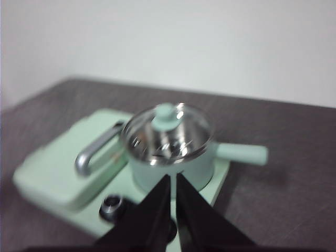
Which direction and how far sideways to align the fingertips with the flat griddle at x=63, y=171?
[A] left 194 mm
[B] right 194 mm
[A] left 194 mm

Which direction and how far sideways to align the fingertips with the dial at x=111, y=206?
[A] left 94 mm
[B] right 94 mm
[A] left 94 mm

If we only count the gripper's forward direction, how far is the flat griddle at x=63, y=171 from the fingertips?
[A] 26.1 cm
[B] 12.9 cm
[A] 26.1 cm

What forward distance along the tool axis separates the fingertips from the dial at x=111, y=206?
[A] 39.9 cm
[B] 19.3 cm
[B] 19.3 cm

